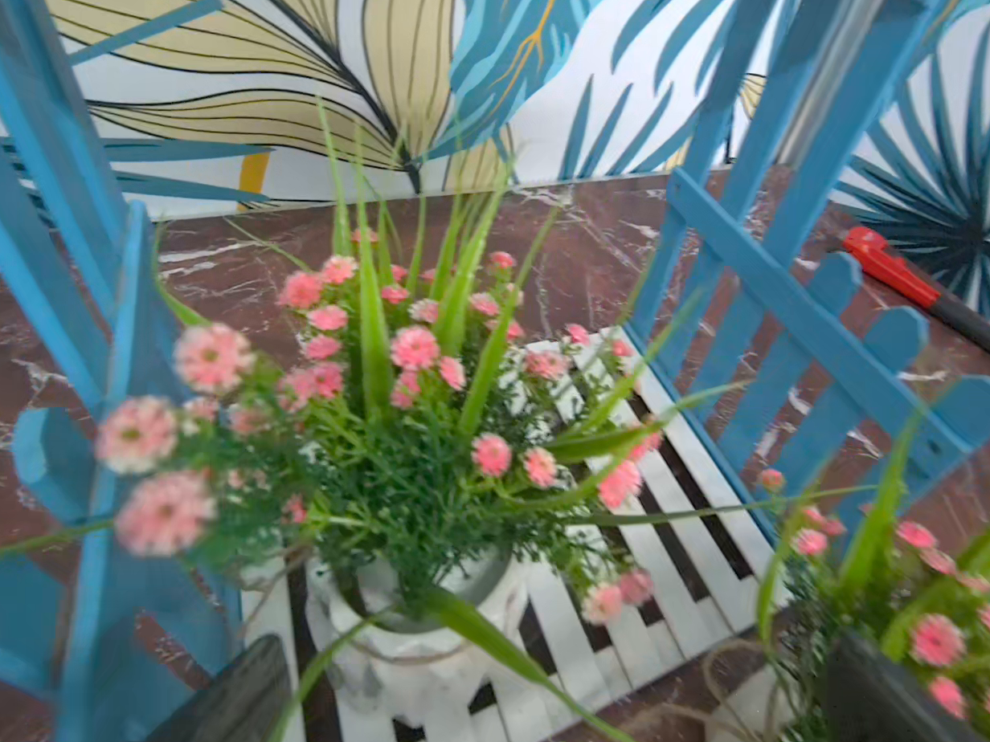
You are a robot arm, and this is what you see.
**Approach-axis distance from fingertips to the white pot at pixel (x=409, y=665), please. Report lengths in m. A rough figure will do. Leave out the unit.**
0.06

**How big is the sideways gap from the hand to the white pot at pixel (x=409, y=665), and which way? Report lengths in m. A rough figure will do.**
0.05 left

